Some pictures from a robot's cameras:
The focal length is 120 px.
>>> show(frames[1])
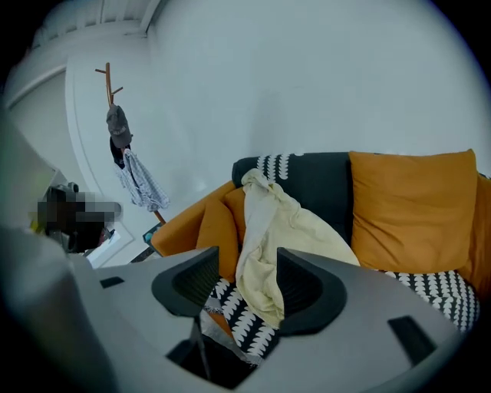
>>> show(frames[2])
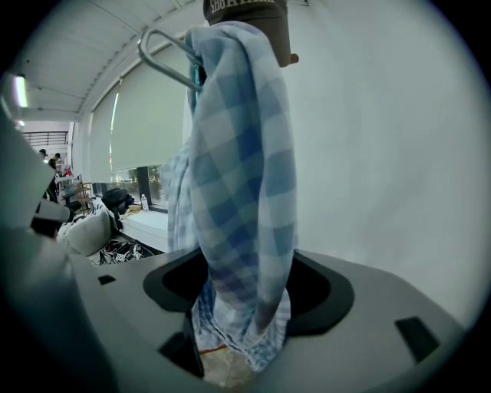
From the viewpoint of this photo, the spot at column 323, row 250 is 0.583m away.
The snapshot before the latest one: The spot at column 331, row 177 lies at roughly 0.390m from the camera.
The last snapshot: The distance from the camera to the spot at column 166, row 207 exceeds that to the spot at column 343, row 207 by 0.663m.
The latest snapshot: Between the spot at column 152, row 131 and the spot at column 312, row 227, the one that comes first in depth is the spot at column 312, row 227.
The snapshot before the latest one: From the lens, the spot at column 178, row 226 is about 0.483m away.
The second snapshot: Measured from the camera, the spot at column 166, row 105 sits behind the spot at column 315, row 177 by 0.274m.
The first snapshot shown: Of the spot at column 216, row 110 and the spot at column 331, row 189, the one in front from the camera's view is the spot at column 331, row 189.
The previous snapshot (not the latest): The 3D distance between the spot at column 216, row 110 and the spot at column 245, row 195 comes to 0.591m.
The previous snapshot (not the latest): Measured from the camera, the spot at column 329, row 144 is 0.392m away.
